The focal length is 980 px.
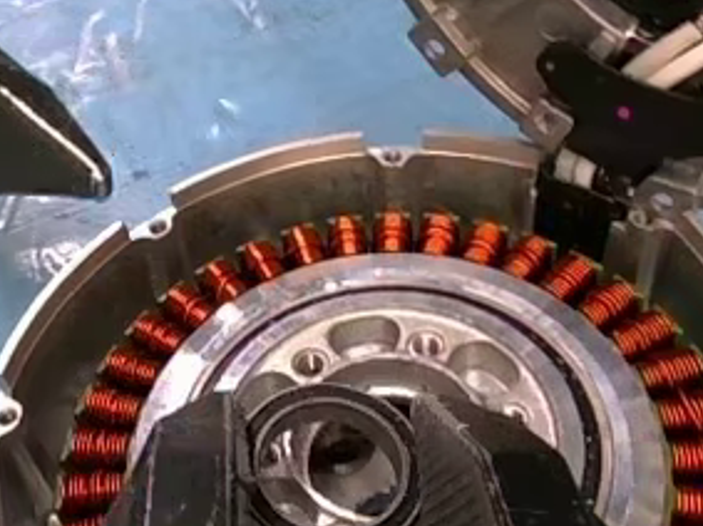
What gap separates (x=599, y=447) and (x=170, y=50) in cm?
15.7

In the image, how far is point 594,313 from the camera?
11.9 centimetres

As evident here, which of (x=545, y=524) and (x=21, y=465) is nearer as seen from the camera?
(x=545, y=524)

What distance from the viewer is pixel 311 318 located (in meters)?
0.115

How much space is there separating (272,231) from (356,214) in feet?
0.039

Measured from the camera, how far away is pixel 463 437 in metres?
0.088

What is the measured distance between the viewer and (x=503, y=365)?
4.32 inches

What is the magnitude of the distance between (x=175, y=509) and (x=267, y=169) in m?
0.066

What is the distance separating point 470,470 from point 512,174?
56 millimetres

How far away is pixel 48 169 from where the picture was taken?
0.162 metres

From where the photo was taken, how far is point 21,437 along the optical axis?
0.369 ft

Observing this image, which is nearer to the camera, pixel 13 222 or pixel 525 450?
pixel 525 450

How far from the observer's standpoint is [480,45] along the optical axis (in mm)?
125

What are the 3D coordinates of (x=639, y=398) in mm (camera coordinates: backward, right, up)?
(-110, 31, -15)

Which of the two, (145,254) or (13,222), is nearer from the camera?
(145,254)

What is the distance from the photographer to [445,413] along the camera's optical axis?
0.094 metres

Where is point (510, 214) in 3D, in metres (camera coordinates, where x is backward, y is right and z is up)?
(-0.135, 0.021, 0.006)
